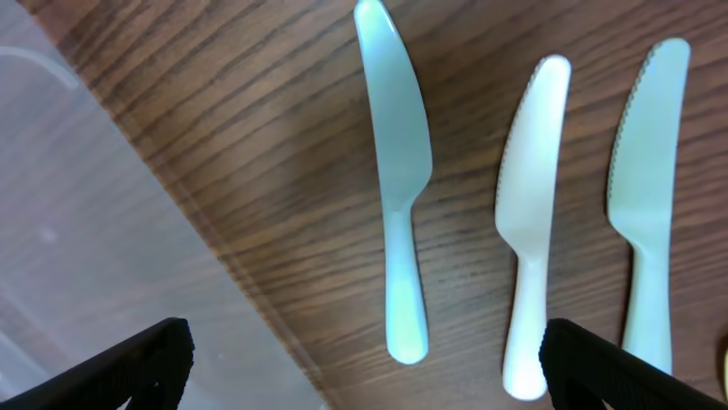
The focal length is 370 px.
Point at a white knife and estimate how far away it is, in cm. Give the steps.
Location: (640, 186)
Opposite edges: (608, 202), (671, 206)
Size in the image = sqrt((671 - 608)^2 + (206 - 202)^2) = 63 px
Physical size ≈ 2.5 cm
Distance from the camera = focal length * physical size / size in the image = 370 * 2.5 / 63 = 14.7 cm
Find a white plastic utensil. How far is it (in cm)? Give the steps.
Location: (527, 177)
Opposite edges: (496, 224), (549, 228)
Size in the image = sqrt((549 - 496)^2 + (228 - 224)^2) = 53 px
Physical size ≈ 2.3 cm
Distance from the camera = focal length * physical size / size in the image = 370 * 2.3 / 53 = 16.1 cm
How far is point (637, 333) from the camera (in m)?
0.179
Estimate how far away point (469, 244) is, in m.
0.170
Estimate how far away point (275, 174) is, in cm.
16.6
